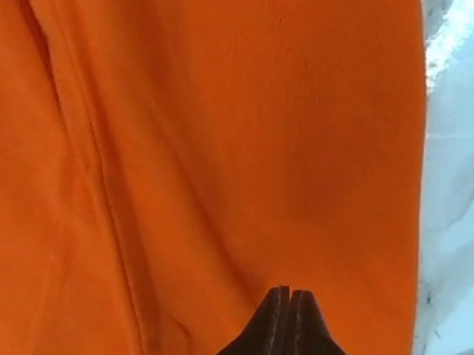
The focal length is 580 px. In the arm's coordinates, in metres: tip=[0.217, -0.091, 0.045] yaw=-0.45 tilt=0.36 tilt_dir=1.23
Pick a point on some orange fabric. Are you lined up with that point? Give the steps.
Orange fabric: pixel (133, 89)
Where the gripper would land: (299, 248)
Gap right in the picture ≈ -0.042 m
Gap up in the picture ≈ 0.048 m
Picture right, in the arm's axes = (cos(yaw), sin(yaw)) = (cos(-0.45), sin(-0.45)) = (0.900, -0.435)
Picture up, in the arm's axes = (-sin(yaw), cos(yaw)) = (0.435, 0.900)
Move = gap right × picture right + gap up × picture up = -0.042 × (0.900, -0.435) + 0.048 × (0.435, 0.900) = (-0.017, 0.061) m
Goal = tip + move = (0.217, -0.091) + (-0.017, 0.061) = (0.200, -0.030) m
Length of the move = √((-0.017)² + 0.061²) = 0.063 m
Lined up (within 0.02 m)? 0.063 ≥ 0.02, so no
